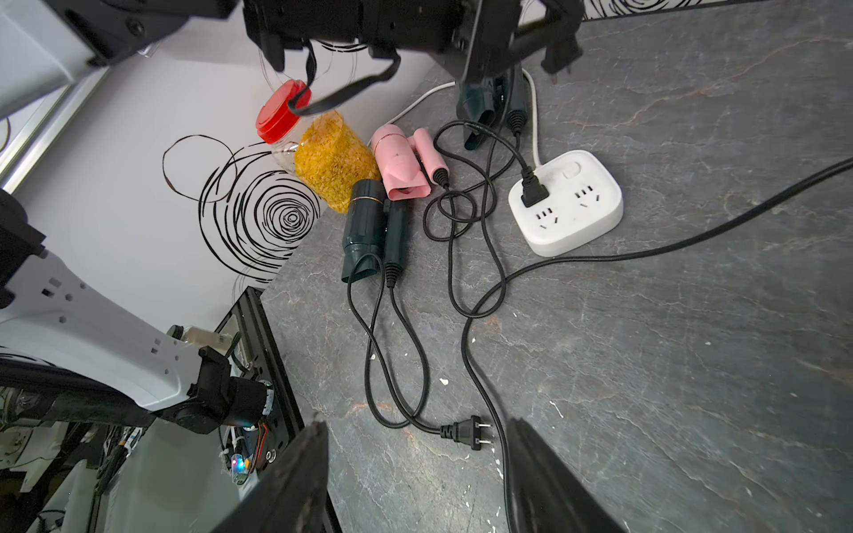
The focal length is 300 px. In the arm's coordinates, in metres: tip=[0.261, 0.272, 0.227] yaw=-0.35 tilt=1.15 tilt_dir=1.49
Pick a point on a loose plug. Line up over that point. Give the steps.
Loose plug: pixel (465, 431)
Where the gripper would land: (553, 470)
Gap right in the picture ≈ -0.070 m
Gap up in the picture ≈ 0.030 m
Picture right, in the arm's axes = (cos(yaw), sin(yaw)) = (cos(-0.35), sin(-0.35)) = (0.939, -0.343)
Picture up, in the arm's axes = (-sin(yaw), cos(yaw)) = (0.343, 0.939)
Move = gap right * picture right + gap up * picture up = -0.070 * (0.939, -0.343) + 0.030 * (0.343, 0.939) = (-0.055, 0.052) m
New position = tip + move = (0.261, 0.272) + (-0.055, 0.052) = (0.206, 0.324) m
Distance to move = sqrt((-0.055)^2 + 0.052^2) = 0.076 m
Lined up already (within 0.02 m)? 0.076 >= 0.02, so no
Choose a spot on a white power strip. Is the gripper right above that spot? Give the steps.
White power strip: pixel (565, 200)
Where the gripper would land: (553, 470)
Gap right in the picture ≈ 0.073 m
Gap up in the picture ≈ 0.222 m
Picture right, in the arm's axes = (cos(yaw), sin(yaw)) = (cos(-0.35), sin(-0.35)) = (0.939, -0.343)
Picture up, in the arm's axes = (-sin(yaw), cos(yaw)) = (0.343, 0.939)
Move = gap right * picture right + gap up * picture up = 0.073 * (0.939, -0.343) + 0.222 * (0.343, 0.939) = (0.145, 0.183) m
New position = tip + move = (0.261, 0.272) + (0.145, 0.183) = (0.406, 0.455) m
Distance to move = sqrt(0.145^2 + 0.183^2) = 0.233 m
Lined up (within 0.02 m)? 0.233 >= 0.02, so no
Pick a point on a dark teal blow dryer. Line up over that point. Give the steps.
Dark teal blow dryer: pixel (364, 231)
Where the gripper would land: (553, 470)
Gap right in the picture ≈ -0.194 m
Gap up in the picture ≈ 0.286 m
Picture right, in the arm's axes = (cos(yaw), sin(yaw)) = (cos(-0.35), sin(-0.35)) = (0.939, -0.343)
Picture up, in the arm's axes = (-sin(yaw), cos(yaw)) = (0.343, 0.939)
Move = gap right * picture right + gap up * picture up = -0.194 * (0.939, -0.343) + 0.286 * (0.343, 0.939) = (-0.084, 0.335) m
New position = tip + move = (0.261, 0.272) + (-0.084, 0.335) = (0.177, 0.607) m
Distance to move = sqrt((-0.084)^2 + 0.335^2) = 0.345 m
Lined up already (within 0.02 m)? 0.345 >= 0.02, so no
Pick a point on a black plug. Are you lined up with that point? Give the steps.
Black plug: pixel (558, 54)
Where the gripper would land: (553, 470)
Gap right in the picture ≈ 0.093 m
Gap up in the picture ≈ 0.241 m
Picture right, in the arm's axes = (cos(yaw), sin(yaw)) = (cos(-0.35), sin(-0.35)) = (0.939, -0.343)
Picture up, in the arm's axes = (-sin(yaw), cos(yaw)) = (0.343, 0.939)
Move = gap right * picture right + gap up * picture up = 0.093 * (0.939, -0.343) + 0.241 * (0.343, 0.939) = (0.170, 0.194) m
New position = tip + move = (0.261, 0.272) + (0.170, 0.194) = (0.431, 0.466) m
Distance to move = sqrt(0.170^2 + 0.194^2) = 0.258 m
Lined up (within 0.02 m)? 0.258 >= 0.02, so no
